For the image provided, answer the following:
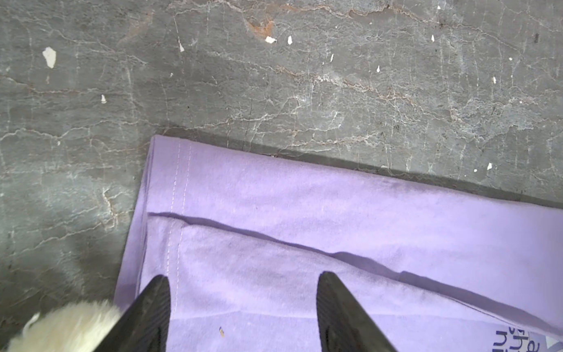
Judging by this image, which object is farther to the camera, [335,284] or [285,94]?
[285,94]

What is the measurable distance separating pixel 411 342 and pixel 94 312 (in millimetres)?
226

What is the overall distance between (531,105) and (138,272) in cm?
34.7

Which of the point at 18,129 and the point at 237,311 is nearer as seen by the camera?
the point at 18,129

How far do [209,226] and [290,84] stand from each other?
0.101 m

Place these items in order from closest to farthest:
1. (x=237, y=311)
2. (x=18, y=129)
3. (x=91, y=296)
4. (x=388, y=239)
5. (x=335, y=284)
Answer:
(x=335, y=284) < (x=18, y=129) < (x=91, y=296) < (x=237, y=311) < (x=388, y=239)

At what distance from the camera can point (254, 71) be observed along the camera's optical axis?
0.567ft

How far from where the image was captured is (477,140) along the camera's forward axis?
0.253m

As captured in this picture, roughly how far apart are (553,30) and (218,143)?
0.329 meters

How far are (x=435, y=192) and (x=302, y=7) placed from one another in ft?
0.517

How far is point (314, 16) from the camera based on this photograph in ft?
0.606

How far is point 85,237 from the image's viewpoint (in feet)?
0.482

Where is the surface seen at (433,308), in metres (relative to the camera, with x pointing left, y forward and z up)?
(-0.106, 0.229, -0.087)

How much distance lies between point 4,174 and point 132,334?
0.130 metres

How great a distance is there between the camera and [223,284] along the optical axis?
0.166 meters

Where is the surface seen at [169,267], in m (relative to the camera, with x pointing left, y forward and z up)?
(0.063, 0.153, -0.047)

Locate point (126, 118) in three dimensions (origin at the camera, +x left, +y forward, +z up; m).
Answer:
(0.091, 0.147, 0.031)

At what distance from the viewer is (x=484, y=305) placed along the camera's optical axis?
0.261 metres

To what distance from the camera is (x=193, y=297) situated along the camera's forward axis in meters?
0.162

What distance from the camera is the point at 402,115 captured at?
0.725ft

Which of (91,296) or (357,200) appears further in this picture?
(357,200)

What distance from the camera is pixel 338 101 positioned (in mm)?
199

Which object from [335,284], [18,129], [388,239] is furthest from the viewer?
[388,239]
